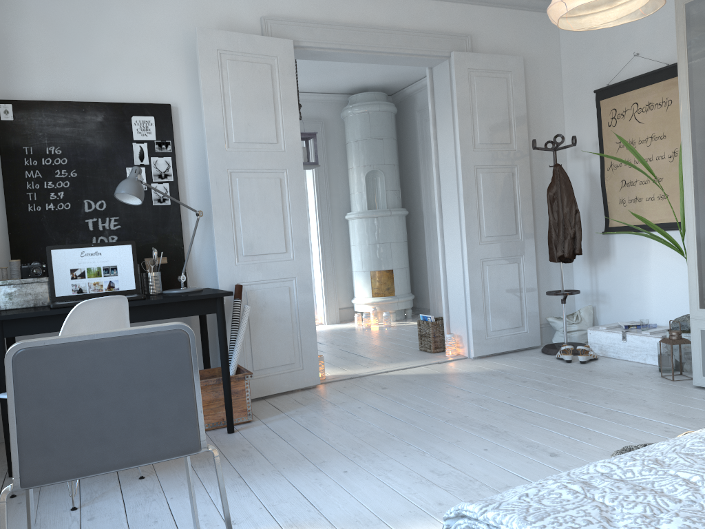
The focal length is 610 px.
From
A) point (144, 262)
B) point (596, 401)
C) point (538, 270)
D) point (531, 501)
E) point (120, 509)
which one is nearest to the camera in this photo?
point (531, 501)

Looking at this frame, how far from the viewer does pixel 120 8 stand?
12.1 ft

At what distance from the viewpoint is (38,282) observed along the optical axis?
126 inches

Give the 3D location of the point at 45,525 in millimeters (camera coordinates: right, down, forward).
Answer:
(-1146, 932, 2276)

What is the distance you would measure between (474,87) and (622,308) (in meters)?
2.07

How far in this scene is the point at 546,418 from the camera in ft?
10.2

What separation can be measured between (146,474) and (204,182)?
1897mm

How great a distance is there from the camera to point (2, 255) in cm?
345

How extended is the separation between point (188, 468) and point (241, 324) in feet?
5.36

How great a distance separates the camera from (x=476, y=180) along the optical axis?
4700 millimetres

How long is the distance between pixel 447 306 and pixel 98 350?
3.83 metres

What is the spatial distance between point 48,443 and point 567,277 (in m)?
4.55

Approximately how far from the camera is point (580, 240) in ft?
15.0

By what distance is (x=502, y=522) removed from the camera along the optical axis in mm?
788

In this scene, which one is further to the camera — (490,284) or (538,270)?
(538,270)

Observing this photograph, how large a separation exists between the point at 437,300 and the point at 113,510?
534 centimetres

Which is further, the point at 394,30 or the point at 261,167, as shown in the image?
the point at 394,30

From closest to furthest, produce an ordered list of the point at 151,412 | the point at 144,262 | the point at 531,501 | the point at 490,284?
1. the point at 531,501
2. the point at 151,412
3. the point at 144,262
4. the point at 490,284

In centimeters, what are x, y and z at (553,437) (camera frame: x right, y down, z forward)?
(93, 75, 283)

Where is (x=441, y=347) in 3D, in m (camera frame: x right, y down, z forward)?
(0.75, 0.61, 5.16)

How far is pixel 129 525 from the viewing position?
7.30 feet

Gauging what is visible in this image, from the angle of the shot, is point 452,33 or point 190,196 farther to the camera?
point 452,33

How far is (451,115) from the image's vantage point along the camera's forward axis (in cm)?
470
